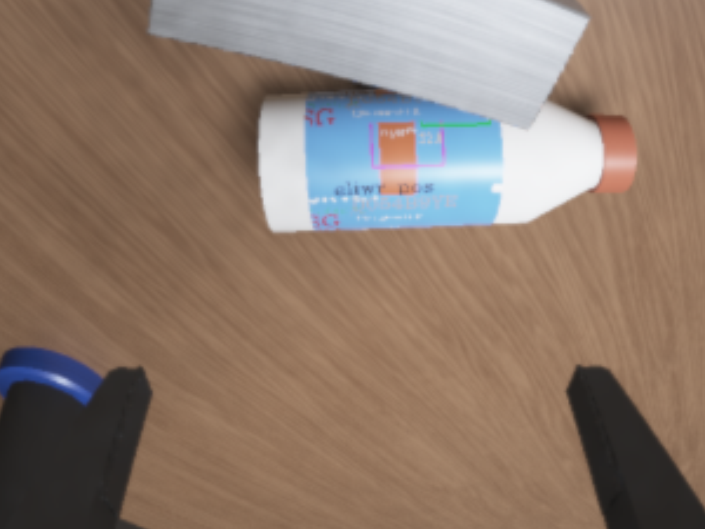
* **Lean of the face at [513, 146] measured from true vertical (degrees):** 47
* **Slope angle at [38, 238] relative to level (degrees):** 0
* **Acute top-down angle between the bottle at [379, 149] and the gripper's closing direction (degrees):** 3
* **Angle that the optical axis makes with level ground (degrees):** 42
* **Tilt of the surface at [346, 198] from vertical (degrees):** 84
